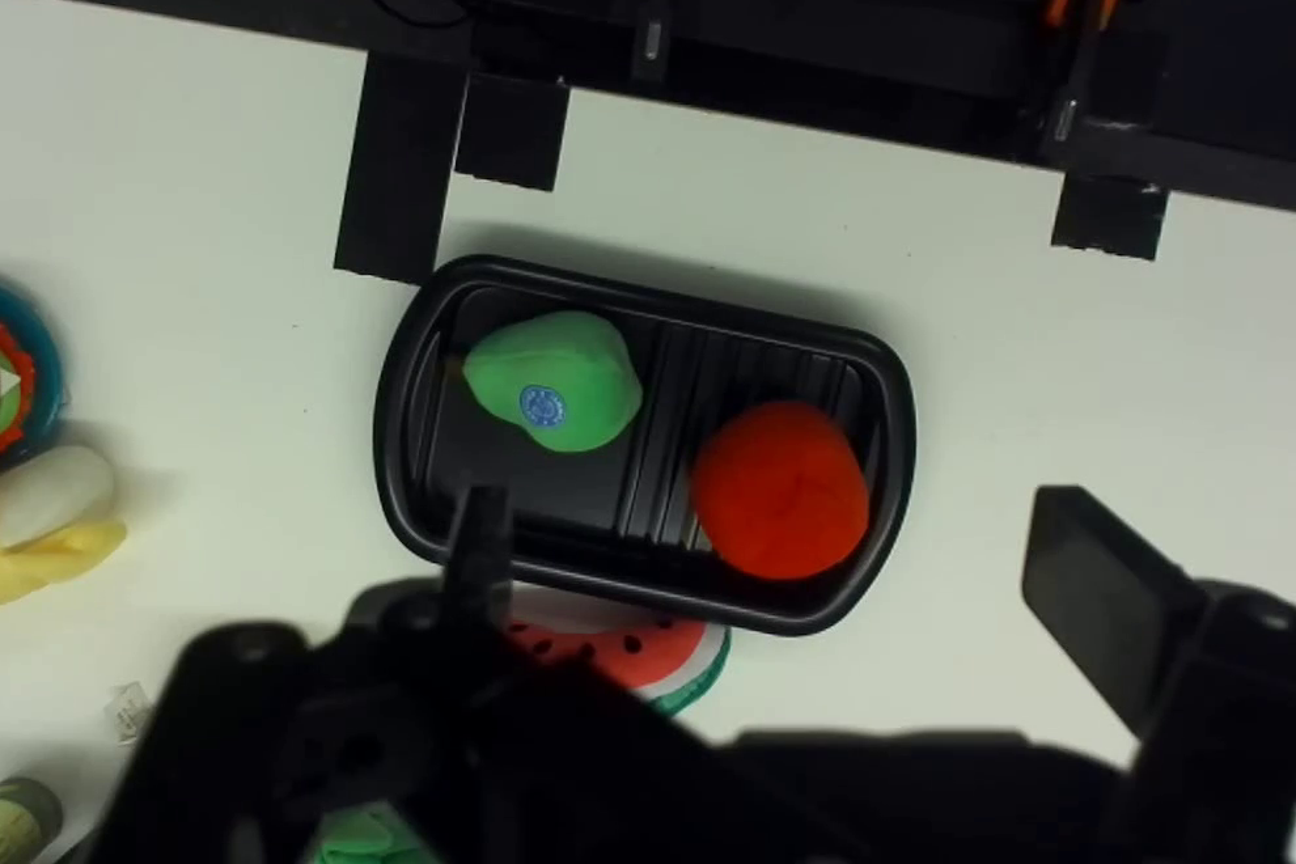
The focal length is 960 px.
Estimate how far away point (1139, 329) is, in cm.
47.0
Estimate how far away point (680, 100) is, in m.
0.47
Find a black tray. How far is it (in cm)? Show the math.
Location: (613, 545)
Endpoints: (377, 392), (906, 501)
Apparent size = √((906 - 377)² + (501 - 392)²) = 540 px
Actual size ≈ 25.8 cm
Distance = focal length × actual size / apparent size = 960 × 25.8 / 540 = 45.9 cm
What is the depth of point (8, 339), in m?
0.48
